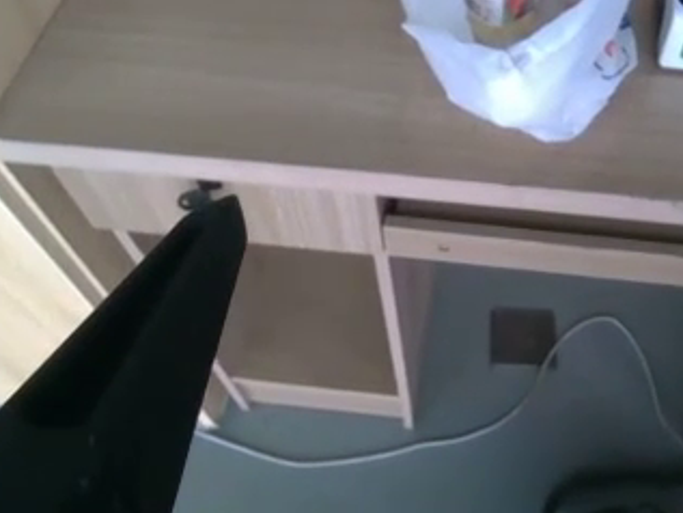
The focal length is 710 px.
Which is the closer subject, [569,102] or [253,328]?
[569,102]

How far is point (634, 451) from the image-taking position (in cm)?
104.5

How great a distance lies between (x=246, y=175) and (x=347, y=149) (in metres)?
0.080

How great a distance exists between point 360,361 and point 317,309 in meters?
0.110

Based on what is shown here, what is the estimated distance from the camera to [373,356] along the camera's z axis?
107.4 centimetres

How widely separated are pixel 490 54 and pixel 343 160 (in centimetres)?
14.7

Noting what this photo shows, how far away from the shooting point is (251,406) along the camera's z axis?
117.5 centimetres

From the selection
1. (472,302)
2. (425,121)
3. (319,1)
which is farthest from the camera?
(472,302)

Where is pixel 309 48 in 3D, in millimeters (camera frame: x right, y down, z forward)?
(-27, -176, 616)

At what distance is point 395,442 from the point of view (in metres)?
1.113

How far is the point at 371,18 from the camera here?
630 mm

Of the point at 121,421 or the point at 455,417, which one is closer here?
the point at 121,421

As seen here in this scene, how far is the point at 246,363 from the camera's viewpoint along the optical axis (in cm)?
108.9

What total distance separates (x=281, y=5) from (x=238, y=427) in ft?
2.360

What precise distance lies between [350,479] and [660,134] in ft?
2.463

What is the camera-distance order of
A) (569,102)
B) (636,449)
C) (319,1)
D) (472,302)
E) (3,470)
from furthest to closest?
(472,302)
(636,449)
(319,1)
(569,102)
(3,470)

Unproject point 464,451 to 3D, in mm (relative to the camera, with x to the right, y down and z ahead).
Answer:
(186, 299, 1089)

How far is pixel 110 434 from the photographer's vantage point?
0.287ft

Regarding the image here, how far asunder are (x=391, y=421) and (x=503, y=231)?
1.986 ft

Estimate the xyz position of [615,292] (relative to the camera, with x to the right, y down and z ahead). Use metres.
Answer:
(0.470, 0.063, 1.196)

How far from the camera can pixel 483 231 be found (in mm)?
601

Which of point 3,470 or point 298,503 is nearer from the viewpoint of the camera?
point 3,470

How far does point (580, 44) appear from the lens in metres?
0.450
